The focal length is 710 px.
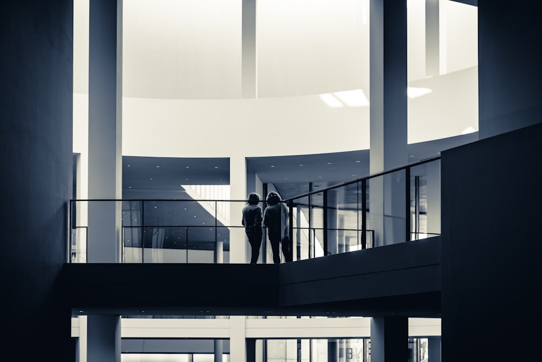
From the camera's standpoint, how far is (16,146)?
38.2 feet

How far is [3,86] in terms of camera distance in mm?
11055

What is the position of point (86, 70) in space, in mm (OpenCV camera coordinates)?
(-7628, -4548, 29500)

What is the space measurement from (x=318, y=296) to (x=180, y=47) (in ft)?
67.1

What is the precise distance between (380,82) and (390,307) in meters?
5.99

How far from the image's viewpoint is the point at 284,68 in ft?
104

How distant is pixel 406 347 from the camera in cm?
1997

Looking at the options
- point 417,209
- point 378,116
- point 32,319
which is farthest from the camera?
point 417,209

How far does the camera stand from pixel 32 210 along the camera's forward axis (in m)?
12.6

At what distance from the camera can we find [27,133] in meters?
12.2

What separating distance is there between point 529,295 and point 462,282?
1201mm

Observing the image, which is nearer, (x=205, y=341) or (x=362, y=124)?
(x=362, y=124)

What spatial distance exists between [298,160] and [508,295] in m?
19.0

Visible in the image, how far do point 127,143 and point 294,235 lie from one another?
706 cm

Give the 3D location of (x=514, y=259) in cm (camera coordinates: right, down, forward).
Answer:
(293, 94, 860)

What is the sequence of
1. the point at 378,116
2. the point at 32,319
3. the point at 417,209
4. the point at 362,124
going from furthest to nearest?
the point at 417,209 > the point at 362,124 > the point at 378,116 > the point at 32,319

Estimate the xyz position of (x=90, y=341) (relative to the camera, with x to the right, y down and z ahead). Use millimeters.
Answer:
(-4685, 4158, 18500)

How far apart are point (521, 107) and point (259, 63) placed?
847 inches

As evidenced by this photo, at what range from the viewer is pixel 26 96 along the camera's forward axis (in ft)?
39.9

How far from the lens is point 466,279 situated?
937 centimetres

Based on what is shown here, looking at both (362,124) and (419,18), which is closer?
(362,124)

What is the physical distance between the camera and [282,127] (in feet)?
85.5

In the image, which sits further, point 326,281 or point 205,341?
point 205,341
